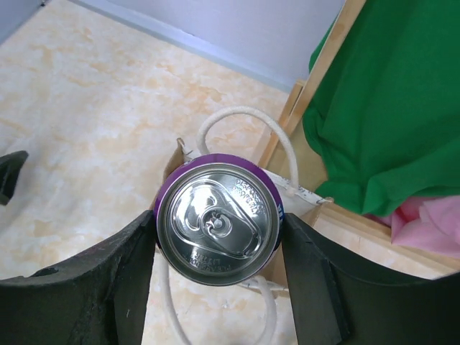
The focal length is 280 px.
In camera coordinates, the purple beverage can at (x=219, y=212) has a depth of 13 centimetres.
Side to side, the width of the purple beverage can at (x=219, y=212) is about 6 centimetres.
